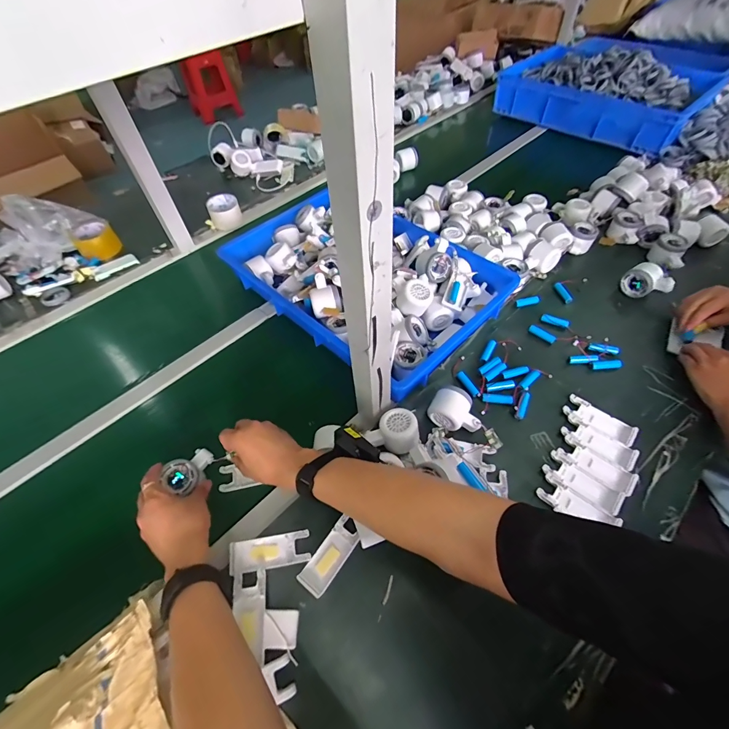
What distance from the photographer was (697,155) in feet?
3.51

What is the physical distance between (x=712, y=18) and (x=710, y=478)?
2089 mm

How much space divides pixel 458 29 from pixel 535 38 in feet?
1.87

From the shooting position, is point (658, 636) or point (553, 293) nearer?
point (658, 636)

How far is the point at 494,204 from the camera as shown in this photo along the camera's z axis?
0.92 metres

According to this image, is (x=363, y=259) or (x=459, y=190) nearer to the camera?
(x=363, y=259)

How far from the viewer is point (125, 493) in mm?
508

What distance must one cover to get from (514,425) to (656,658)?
0.39 metres

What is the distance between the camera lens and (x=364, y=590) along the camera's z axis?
0.47 m

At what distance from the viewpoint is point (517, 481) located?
1.758ft

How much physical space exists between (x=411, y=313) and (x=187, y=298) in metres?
0.65

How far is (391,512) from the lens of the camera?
0.37 m

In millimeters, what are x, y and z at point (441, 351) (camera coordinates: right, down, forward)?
(137, -22, 635)

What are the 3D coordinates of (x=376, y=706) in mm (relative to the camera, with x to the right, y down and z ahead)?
(14, 394, 410)

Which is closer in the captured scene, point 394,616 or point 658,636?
point 658,636

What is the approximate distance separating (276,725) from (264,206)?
3.504ft

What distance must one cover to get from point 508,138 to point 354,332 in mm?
1450

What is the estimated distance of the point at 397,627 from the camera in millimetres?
449

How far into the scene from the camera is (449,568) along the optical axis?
334mm

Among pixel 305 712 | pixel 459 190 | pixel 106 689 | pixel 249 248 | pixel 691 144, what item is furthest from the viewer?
pixel 691 144

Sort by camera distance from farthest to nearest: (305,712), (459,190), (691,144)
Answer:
1. (691,144)
2. (459,190)
3. (305,712)

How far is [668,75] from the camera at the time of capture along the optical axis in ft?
4.11

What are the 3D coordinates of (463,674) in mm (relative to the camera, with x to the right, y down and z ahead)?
(118, 370, 425)
